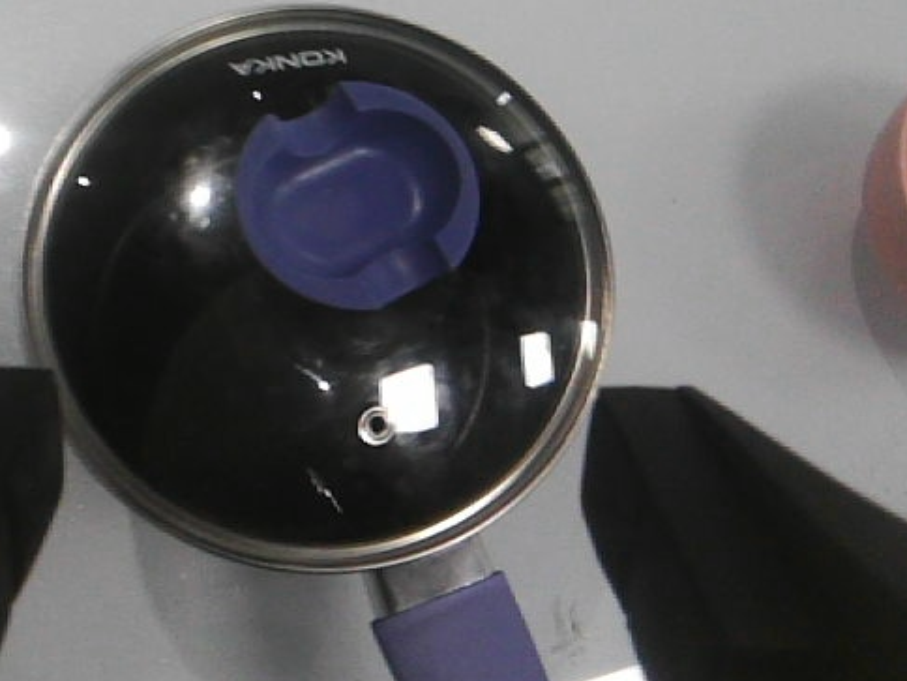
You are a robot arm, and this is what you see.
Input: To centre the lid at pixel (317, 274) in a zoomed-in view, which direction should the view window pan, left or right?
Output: left
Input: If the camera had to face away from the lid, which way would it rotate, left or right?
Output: right
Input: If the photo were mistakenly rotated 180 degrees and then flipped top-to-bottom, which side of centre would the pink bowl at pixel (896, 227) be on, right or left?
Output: left
